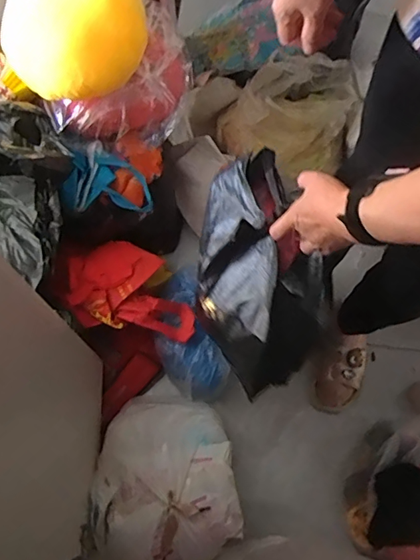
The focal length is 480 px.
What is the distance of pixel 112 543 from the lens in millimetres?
840

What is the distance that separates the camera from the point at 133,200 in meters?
1.02

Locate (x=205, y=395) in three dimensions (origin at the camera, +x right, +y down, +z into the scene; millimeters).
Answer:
(-10, 258, 1075)

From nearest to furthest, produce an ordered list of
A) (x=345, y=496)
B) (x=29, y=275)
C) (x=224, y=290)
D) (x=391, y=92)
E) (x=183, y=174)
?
1. (x=391, y=92)
2. (x=224, y=290)
3. (x=29, y=275)
4. (x=345, y=496)
5. (x=183, y=174)

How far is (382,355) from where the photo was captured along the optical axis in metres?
1.20

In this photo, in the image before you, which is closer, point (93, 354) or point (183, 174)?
point (93, 354)

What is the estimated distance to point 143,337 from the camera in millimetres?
1088

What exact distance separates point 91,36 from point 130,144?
9.80 inches

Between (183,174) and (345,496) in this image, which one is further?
(183,174)

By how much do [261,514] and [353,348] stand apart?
423 millimetres

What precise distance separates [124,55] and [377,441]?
932mm

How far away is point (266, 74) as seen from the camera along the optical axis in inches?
47.01

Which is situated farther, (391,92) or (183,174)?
(183,174)

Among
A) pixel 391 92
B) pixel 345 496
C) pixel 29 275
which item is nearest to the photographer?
pixel 391 92

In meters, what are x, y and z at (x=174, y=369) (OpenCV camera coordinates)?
(-0.079, 0.198, 1.061)

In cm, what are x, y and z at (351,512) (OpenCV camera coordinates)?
(30.1, 49.3, 102.2)

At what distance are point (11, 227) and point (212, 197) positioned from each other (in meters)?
0.39

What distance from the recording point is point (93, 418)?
0.94 meters

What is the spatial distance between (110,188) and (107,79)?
23.1 cm

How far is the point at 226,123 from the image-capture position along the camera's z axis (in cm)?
128.1

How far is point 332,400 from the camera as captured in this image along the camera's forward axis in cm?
110.1

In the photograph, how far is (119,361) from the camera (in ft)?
3.46

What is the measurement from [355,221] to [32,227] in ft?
2.15
